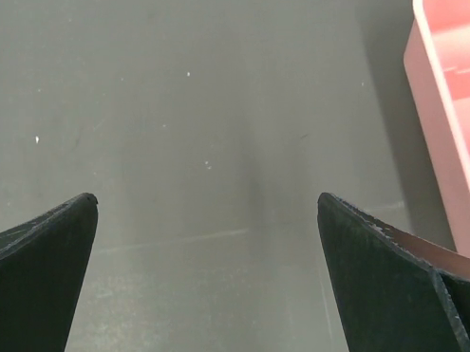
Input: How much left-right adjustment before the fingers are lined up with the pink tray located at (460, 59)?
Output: 7 in right, more or less.
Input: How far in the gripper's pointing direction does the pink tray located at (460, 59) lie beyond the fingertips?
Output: About 6 in, forward only.
